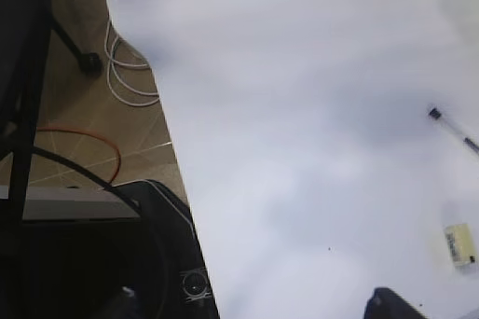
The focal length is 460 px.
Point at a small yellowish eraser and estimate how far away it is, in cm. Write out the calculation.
Location: (459, 238)
Endpoints: (455, 225), (466, 264)
Size in the image = √((466 − 455)² + (264 − 225)²) = 41 px
Actual size ≈ 3.1 cm
Depth = focal length × actual size ÷ size in the image = 460 × 3.1 ÷ 41 = 34.8 cm
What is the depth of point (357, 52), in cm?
42.2
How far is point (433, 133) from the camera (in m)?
0.40
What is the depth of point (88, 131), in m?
1.26
